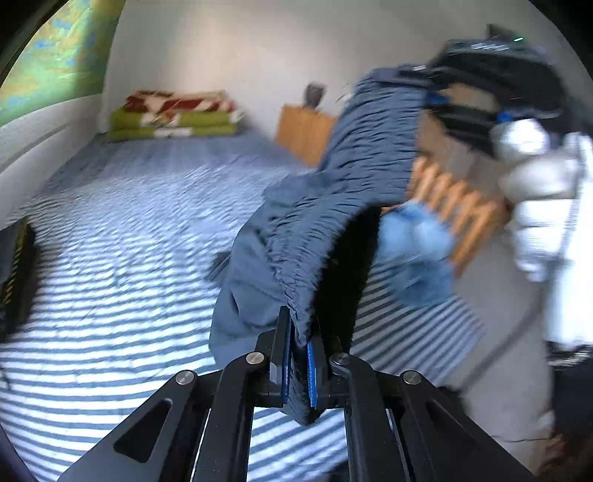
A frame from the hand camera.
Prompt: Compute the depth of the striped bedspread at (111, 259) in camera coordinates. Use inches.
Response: Its depth is about 14 in.

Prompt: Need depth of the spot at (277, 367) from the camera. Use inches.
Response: The spot at (277, 367) sits about 3 in away.

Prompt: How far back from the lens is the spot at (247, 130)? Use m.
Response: It's roughly 1.54 m from the lens.

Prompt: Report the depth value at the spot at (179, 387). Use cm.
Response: 6 cm.

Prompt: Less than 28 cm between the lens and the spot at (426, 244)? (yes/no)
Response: No.

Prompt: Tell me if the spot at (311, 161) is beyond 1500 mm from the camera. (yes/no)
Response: No.

